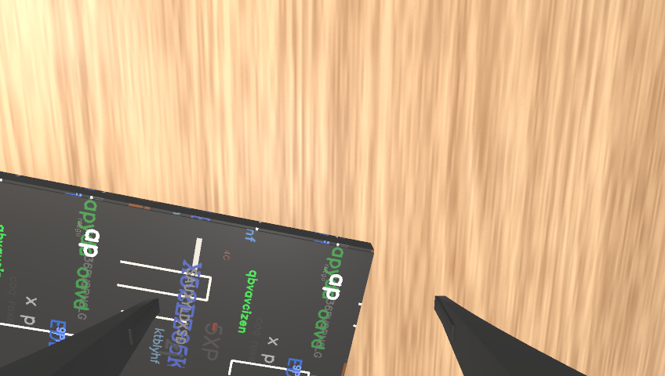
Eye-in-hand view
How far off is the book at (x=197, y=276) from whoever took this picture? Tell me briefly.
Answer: It's 14.7 centimeters away.
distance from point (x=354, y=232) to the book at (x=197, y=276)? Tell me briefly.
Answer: About 6.7 centimeters apart.
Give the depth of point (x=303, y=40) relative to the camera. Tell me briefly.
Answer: Roughly 14.3 centimeters from the viewpoint.
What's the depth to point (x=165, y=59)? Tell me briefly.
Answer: The camera is 14.2 centimeters from point (x=165, y=59).
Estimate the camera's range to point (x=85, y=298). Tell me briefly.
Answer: The camera is 14.6 centimeters from point (x=85, y=298).
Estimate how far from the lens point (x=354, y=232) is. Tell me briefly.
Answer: That's 15.8 centimeters.
